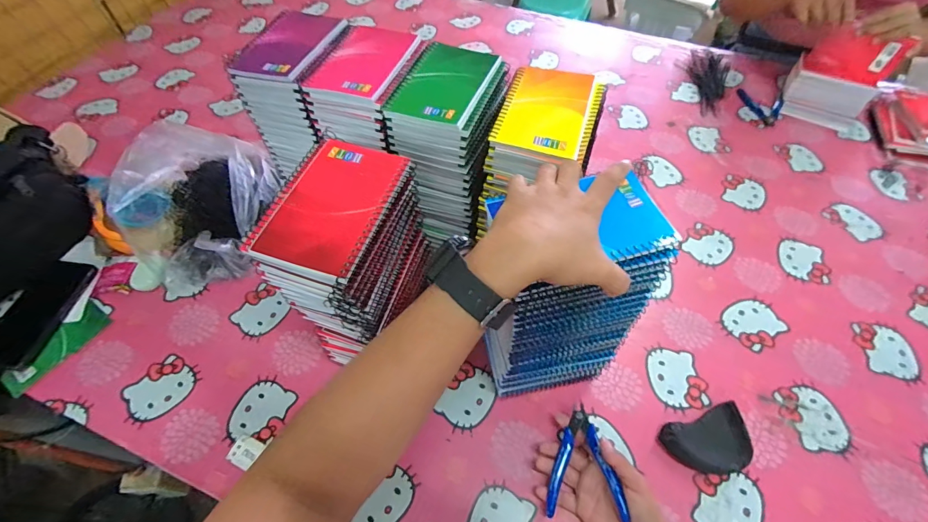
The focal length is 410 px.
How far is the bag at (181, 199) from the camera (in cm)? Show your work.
Opposite edges: (176, 122), (176, 299)
Physical size ≈ 27.8 cm
Size in the image = 299 − 122 = 177 px
Distance from the camera = focal length × physical size ÷ size in the image = 410 × 27.8 ÷ 177 = 64.4 cm
